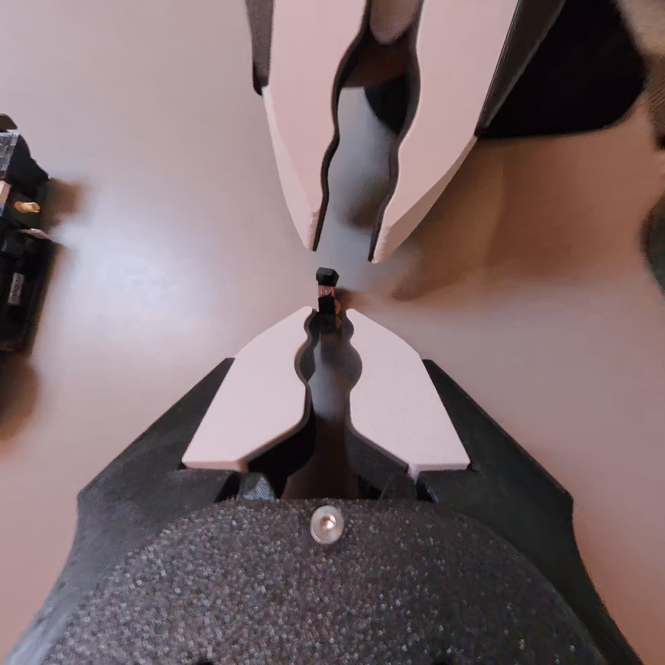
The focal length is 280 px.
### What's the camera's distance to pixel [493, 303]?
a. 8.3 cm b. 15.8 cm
b.

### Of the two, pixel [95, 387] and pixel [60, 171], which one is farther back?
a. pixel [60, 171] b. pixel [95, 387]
a.

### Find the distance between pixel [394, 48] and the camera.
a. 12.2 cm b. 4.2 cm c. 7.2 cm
a.

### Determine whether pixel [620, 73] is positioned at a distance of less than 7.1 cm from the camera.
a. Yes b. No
b.

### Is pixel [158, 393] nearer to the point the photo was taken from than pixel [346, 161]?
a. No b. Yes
b.

